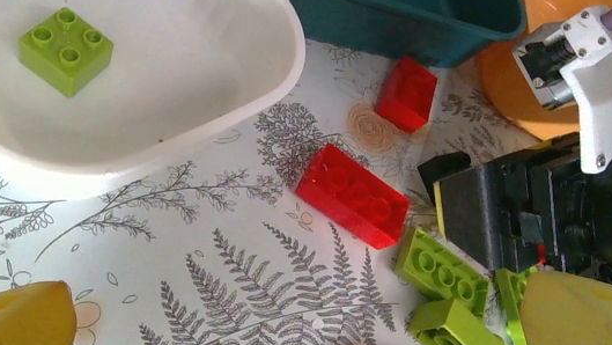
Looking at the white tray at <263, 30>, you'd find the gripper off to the right in this shot.
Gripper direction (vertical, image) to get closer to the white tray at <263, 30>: up.
